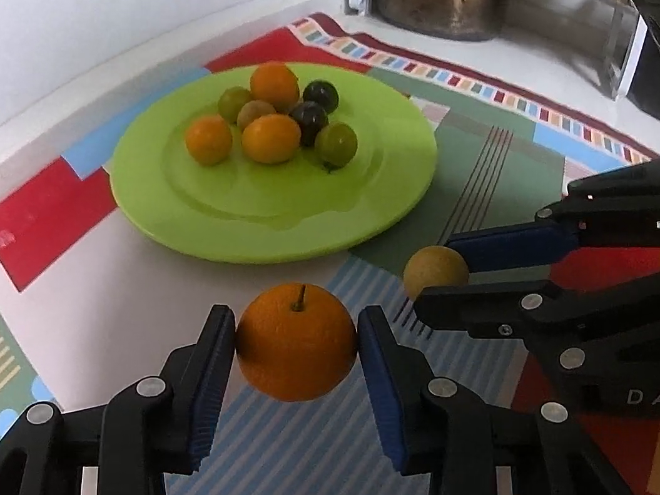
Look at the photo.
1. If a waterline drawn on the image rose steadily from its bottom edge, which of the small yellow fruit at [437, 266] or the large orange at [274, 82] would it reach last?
The large orange
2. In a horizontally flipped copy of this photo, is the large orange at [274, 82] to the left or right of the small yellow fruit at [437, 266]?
Right
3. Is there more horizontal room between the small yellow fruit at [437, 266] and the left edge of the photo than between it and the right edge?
Yes
